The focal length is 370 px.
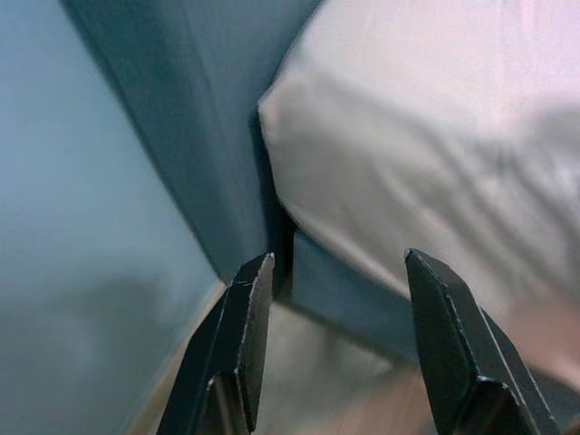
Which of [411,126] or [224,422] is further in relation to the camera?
[411,126]

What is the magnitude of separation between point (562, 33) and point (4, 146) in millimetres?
394

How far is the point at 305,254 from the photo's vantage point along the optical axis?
0.402 m

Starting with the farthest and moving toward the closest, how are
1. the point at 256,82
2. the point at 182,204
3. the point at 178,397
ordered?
the point at 182,204 → the point at 256,82 → the point at 178,397

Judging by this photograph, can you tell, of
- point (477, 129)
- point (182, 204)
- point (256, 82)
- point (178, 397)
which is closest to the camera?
point (178, 397)

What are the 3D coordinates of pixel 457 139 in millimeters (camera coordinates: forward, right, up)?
(227, 100, 47)

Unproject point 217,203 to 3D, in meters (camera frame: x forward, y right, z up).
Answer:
(0.348, -0.073, 0.011)

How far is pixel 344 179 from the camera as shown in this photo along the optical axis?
11.04 inches

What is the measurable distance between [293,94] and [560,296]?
0.743ft

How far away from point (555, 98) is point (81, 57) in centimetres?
31.0

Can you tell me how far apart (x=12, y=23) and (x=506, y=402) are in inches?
10.85

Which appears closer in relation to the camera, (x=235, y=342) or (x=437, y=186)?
(x=235, y=342)

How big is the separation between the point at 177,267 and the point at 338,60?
1.116ft

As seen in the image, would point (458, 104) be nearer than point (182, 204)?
Yes

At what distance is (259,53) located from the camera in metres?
0.268

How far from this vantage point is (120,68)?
0.840 ft

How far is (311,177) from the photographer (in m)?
0.299

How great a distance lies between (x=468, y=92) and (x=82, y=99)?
0.261 meters

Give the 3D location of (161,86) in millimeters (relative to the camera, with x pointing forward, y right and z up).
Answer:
(246, -89, 86)

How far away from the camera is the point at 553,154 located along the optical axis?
21.3 cm

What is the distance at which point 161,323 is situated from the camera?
1.682ft

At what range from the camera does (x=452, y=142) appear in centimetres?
22.8

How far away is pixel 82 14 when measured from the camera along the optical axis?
0.231m
